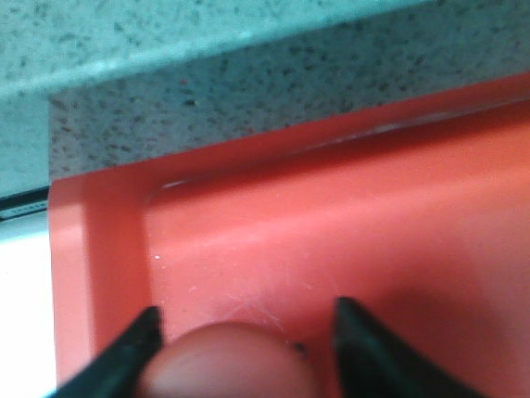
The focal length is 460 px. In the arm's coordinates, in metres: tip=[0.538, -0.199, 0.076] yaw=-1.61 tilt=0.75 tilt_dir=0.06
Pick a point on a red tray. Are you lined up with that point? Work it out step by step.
Red tray: at (417, 220)
Going straight down, the gripper lands at: (256, 337)
Error right in the picture ≈ 0.056 m
Error up in the picture ≈ 0.045 m
Picture right, in the arm's axes = (cos(yaw), sin(yaw)) = (cos(-1.61), sin(-1.61)) = (-0.039, -0.999)
Picture up, in the arm's axes = (-sin(yaw), cos(yaw)) = (0.999, -0.039)
Move = error right × picture right + error up × picture up = 0.056 × (-0.039, -0.999) + 0.045 × (0.999, -0.039) = (0.043, -0.058) m
Target = tip + move = (0.538, -0.199) + (0.043, -0.058) = (0.581, -0.257) m
Distance to move = √(0.043² + (-0.058)²) = 0.072 m
Lined up (within 0.02 m)? 0.072 ≥ 0.02, so no
